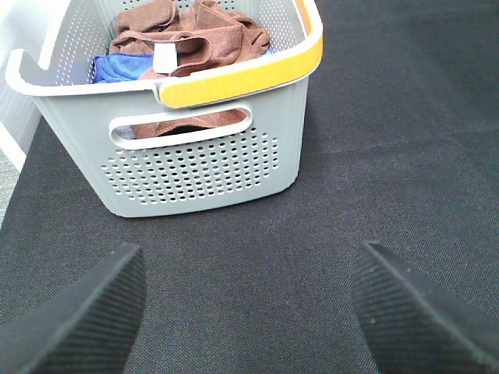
If the gripper moves to the left, does it get farther from the crumpled brown towel at (x=199, y=40)?
nope
Does the gripper move away from the grey basket at (x=203, y=167) when it travels right?
yep
Judging by the image, which way, down or up, should the grey basket at (x=203, y=167) go to reach the crumpled brown towel at (x=199, y=40)?
up
